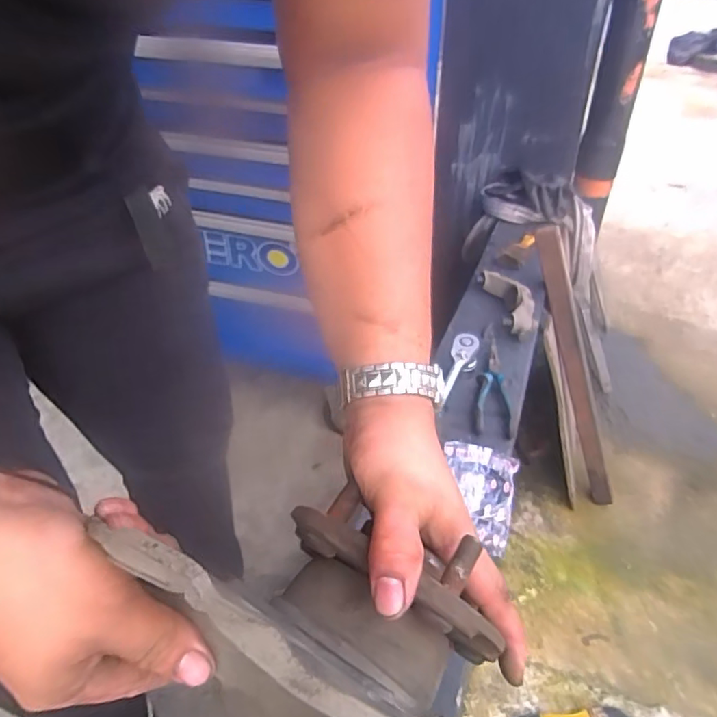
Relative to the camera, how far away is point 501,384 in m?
0.70

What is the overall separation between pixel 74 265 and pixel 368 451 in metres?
0.30

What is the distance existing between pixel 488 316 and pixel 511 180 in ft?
1.80

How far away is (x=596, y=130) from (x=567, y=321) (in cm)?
66.1

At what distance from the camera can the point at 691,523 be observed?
1114 mm

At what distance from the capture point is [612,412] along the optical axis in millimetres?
1368

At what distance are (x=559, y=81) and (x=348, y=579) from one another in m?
1.22

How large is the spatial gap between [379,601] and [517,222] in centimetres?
112.0

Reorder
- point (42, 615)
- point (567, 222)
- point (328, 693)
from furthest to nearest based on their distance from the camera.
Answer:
point (567, 222)
point (42, 615)
point (328, 693)

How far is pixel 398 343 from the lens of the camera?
309 mm

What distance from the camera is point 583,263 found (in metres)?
1.19

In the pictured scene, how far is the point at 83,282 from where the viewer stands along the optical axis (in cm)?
45.9

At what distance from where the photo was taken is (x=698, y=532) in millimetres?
1101

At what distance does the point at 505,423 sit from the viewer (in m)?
0.66

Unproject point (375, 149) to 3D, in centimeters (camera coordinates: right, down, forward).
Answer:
(1.2, -12.5, 31.9)

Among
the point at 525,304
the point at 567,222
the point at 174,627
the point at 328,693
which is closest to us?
the point at 328,693

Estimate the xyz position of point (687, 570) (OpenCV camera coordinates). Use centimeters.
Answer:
(64.5, 40.9, 101.1)

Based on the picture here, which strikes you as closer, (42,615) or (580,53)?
(42,615)

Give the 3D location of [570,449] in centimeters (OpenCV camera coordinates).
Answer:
(44.8, 18.8, 109.3)

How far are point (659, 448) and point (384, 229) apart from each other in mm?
1277

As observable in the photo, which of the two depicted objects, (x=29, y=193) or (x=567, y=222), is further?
(x=567, y=222)

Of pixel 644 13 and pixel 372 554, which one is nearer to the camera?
pixel 372 554

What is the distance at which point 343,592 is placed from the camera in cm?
27.0
